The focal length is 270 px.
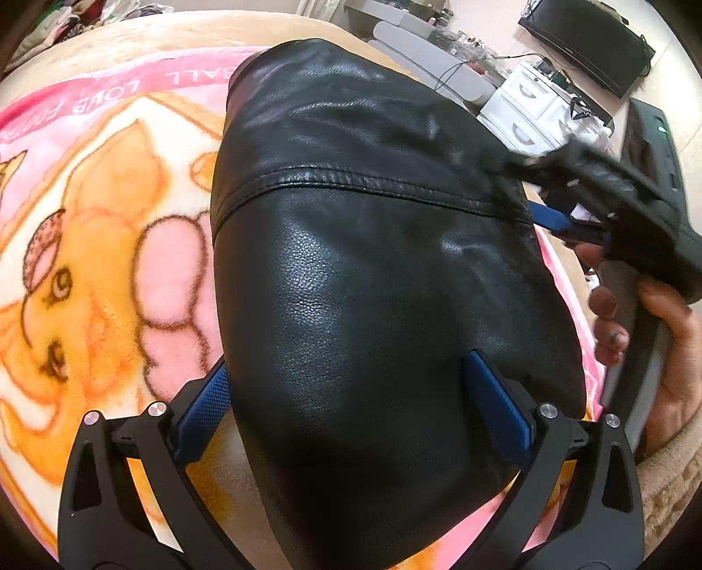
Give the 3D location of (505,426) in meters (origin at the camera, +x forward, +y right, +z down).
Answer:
(0.065, 0.048, 0.046)

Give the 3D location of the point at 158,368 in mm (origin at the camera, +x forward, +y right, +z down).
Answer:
(114, -105, 49)

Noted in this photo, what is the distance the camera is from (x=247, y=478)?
102 millimetres

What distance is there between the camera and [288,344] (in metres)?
0.076

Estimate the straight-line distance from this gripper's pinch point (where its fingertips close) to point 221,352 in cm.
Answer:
7.2

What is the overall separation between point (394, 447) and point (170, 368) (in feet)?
0.395

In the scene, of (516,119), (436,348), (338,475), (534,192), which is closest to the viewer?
(338,475)

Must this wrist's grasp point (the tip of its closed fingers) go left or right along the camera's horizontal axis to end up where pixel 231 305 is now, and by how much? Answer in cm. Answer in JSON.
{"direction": "left", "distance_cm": 3.9}

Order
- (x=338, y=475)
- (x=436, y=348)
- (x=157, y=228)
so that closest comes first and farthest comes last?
(x=338, y=475) < (x=436, y=348) < (x=157, y=228)

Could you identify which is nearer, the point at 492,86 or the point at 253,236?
the point at 253,236

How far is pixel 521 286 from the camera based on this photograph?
0.129 meters

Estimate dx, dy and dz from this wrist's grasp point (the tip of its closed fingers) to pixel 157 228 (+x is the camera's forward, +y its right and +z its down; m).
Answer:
(0.022, -0.136, -0.071)

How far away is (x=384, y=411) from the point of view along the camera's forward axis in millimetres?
78

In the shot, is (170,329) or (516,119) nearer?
(170,329)

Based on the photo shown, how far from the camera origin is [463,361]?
3.85 inches

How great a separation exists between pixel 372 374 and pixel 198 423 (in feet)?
0.192

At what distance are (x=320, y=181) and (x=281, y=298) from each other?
4.6 centimetres

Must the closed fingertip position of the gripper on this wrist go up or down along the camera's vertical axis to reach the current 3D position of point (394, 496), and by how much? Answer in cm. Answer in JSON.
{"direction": "down", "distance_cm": 4.0}

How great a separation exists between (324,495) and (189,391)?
2.16 inches

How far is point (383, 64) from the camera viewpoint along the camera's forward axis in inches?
24.17

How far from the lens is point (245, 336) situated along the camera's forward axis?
7.9 centimetres

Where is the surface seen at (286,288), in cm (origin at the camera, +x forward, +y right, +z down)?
(8.0, -1.9, 0.3)

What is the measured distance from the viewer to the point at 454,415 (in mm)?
88

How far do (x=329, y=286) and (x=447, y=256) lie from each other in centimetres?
5.9

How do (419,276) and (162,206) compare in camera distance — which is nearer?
(419,276)

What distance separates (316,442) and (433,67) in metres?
1.761

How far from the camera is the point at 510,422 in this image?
0.062 meters
